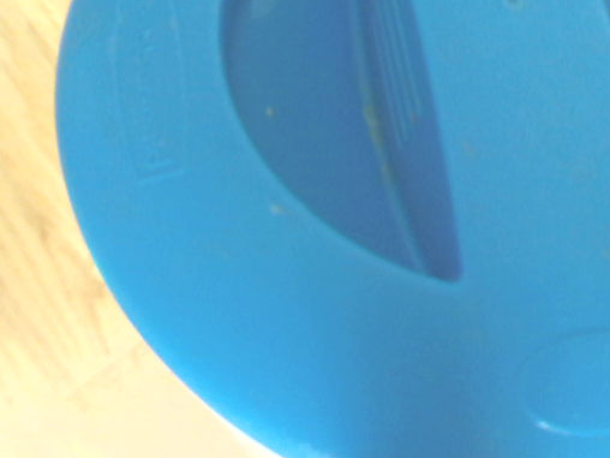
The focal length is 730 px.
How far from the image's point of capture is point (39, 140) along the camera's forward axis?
340mm

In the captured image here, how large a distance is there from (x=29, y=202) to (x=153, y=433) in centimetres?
12.8

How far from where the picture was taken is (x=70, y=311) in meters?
0.361

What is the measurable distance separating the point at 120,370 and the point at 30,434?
6.0cm

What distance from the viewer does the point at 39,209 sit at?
0.349 metres

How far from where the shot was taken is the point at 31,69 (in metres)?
0.331

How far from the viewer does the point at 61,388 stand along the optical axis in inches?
14.55

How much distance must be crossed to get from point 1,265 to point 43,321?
0.034 meters

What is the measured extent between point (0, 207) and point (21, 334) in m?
0.065

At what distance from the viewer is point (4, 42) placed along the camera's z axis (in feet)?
1.073

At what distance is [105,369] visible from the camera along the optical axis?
1.195 ft

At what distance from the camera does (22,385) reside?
14.52 inches

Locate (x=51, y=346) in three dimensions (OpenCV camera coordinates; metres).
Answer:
(-0.126, 0.059, 0.365)

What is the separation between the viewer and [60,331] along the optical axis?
0.363 metres

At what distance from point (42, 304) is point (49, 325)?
0.036 feet

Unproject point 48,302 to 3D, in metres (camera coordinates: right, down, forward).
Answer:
(-0.126, 0.036, 0.360)

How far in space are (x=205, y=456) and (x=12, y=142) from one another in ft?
0.591

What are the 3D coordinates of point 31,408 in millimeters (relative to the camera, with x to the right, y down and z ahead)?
(-138, 90, 372)
